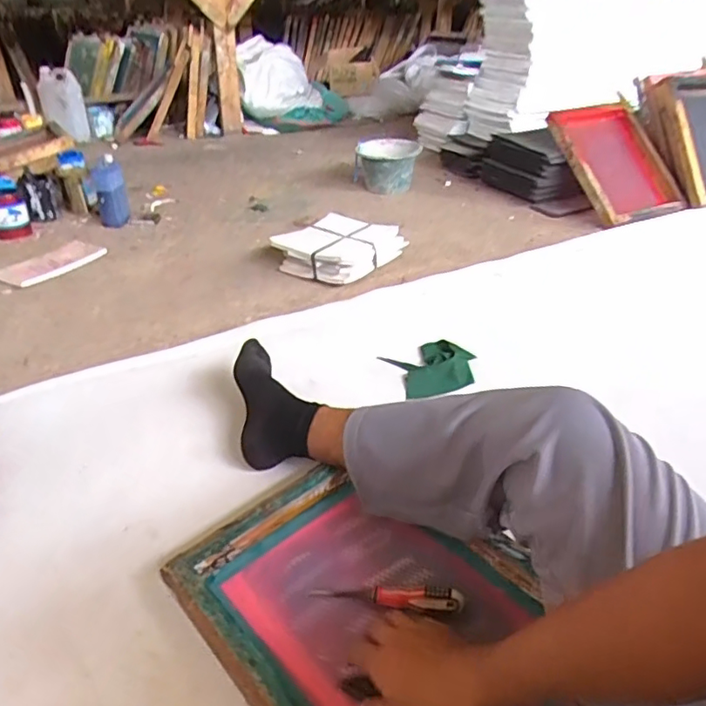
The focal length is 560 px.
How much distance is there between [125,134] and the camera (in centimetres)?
226.3

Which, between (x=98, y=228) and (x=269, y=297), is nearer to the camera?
(x=269, y=297)

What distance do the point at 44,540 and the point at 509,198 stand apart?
153.2 cm

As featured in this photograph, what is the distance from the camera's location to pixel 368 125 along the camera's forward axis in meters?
2.766

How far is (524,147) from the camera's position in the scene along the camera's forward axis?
1.808m

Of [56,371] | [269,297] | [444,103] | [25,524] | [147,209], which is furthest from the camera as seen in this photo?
[444,103]

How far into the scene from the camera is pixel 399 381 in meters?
1.041

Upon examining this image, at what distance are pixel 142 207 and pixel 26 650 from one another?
54.88 inches

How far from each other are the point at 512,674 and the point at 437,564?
282mm

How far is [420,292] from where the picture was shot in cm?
141.2

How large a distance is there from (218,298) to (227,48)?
4.473 feet

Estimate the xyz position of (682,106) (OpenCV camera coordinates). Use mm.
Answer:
(927, -692, 1580)

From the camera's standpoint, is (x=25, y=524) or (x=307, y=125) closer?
(x=25, y=524)

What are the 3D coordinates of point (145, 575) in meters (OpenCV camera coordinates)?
(-0.260, 0.278, 0.703)

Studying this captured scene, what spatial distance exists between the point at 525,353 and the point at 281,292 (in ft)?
2.491

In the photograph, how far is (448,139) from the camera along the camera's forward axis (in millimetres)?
2129

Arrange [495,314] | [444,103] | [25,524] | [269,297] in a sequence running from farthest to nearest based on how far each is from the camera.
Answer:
[444,103]
[495,314]
[269,297]
[25,524]

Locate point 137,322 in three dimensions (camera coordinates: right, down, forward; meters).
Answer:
(-0.481, -0.069, 1.255)

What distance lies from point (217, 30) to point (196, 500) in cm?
201.0

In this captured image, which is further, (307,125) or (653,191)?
(307,125)

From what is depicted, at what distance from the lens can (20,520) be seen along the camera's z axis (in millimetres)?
777

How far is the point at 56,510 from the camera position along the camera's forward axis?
2.607ft

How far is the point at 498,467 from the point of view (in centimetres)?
61.9
